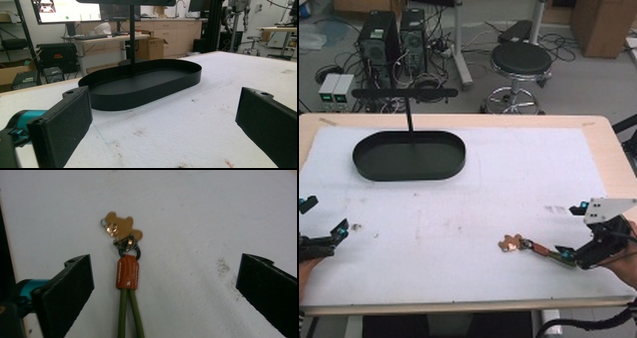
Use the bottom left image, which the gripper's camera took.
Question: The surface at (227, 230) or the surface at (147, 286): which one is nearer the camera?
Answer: the surface at (147, 286)

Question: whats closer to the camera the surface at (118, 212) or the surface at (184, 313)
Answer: the surface at (184, 313)

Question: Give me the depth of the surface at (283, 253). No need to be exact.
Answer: 21 cm

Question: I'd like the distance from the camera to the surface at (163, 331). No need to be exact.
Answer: 15 cm

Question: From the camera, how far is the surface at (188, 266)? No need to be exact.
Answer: 19 cm

